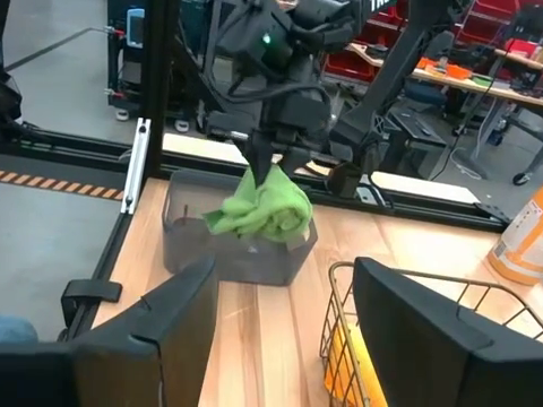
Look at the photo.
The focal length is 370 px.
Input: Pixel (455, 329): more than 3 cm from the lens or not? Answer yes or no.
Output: Yes.
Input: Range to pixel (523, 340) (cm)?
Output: That's 6.3 cm.
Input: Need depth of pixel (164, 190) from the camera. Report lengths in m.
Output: About 0.598 m from the camera.
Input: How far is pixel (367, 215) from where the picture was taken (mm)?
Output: Roughly 690 mm from the viewpoint.
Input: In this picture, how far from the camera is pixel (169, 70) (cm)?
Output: Looks like 51.9 cm.
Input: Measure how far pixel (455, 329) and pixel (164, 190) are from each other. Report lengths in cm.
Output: Around 57.4 cm.
